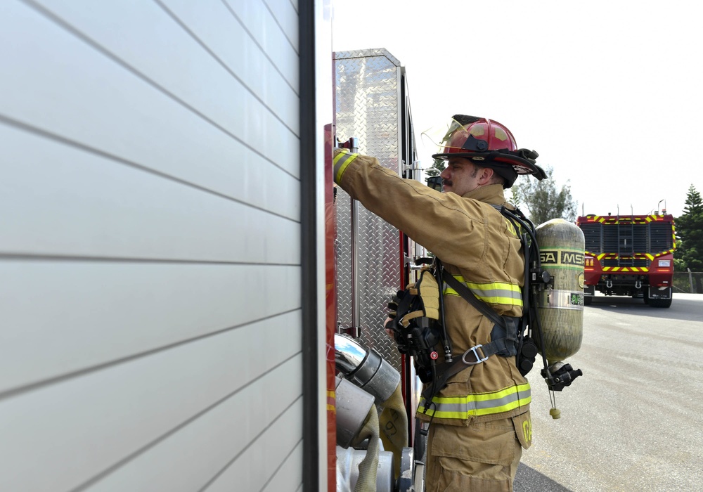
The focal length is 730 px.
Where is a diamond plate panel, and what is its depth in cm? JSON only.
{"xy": [369, 232], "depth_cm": 304.6}
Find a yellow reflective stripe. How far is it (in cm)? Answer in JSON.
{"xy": [479, 403], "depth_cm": 224.3}
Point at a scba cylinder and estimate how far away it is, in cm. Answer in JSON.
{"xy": [562, 289], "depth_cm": 241.7}
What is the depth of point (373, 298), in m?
3.024
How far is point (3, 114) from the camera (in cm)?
110.3
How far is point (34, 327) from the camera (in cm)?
112.2
